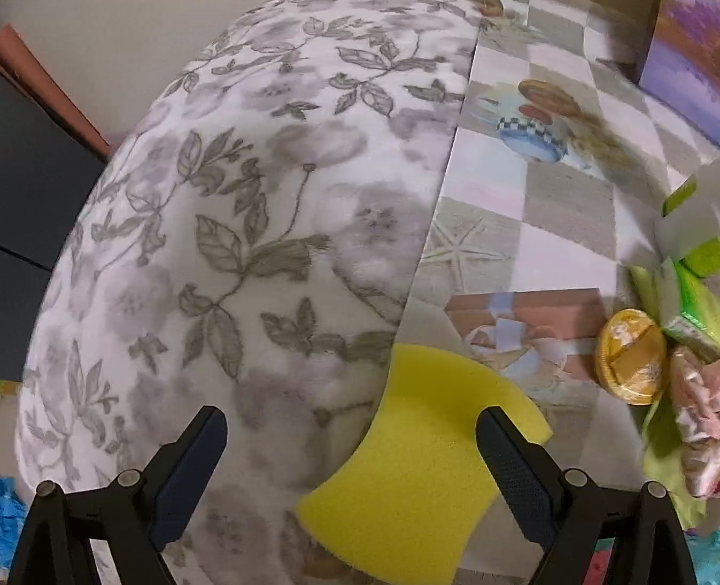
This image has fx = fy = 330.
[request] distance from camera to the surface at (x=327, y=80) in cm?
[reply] around 22.2 centimeters
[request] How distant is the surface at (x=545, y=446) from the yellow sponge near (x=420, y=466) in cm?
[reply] around 6.7 centimeters
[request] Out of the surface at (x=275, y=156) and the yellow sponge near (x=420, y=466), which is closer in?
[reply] the yellow sponge near (x=420, y=466)
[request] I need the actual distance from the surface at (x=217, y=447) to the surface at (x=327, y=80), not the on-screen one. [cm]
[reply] around 25.7 centimeters
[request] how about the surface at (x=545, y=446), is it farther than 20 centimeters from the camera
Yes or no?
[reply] no
